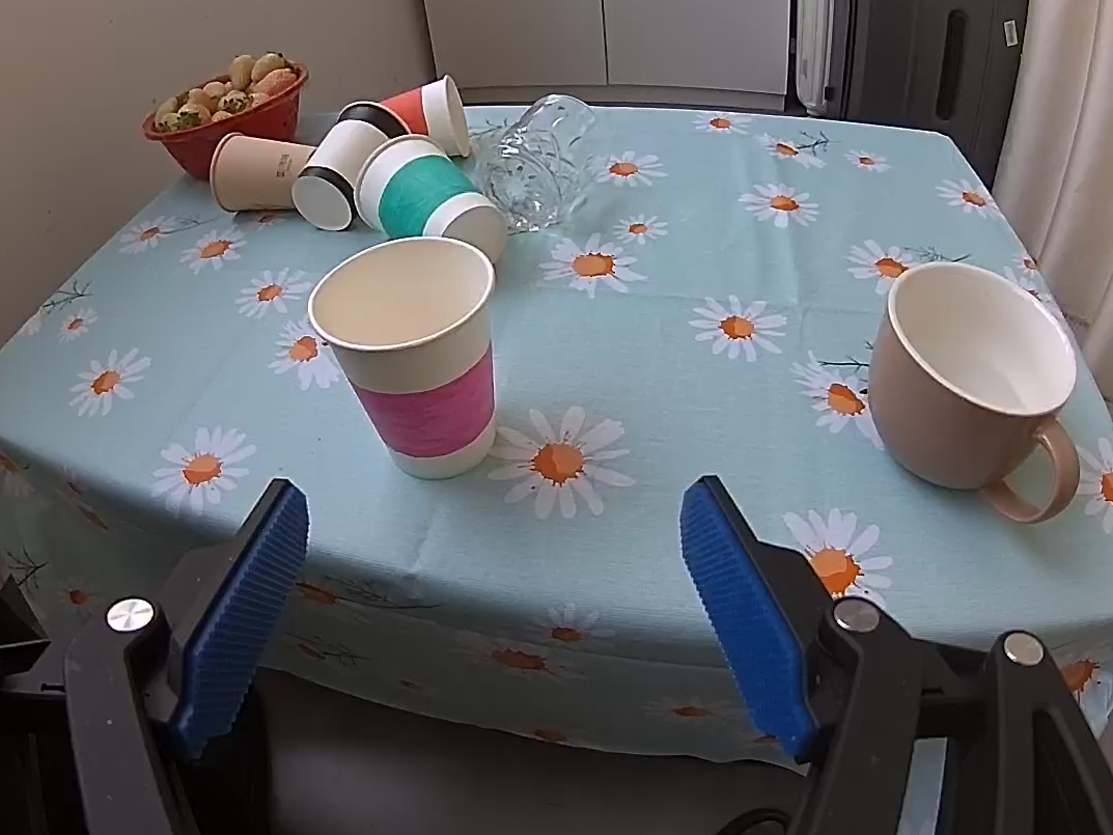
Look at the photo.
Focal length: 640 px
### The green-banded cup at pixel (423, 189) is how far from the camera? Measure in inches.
15.4

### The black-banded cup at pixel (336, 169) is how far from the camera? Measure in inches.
17.9

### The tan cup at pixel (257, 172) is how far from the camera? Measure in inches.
19.3

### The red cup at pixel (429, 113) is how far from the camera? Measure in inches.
20.1

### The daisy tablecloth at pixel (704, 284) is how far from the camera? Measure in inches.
14.8

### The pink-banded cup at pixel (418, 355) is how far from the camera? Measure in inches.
9.2

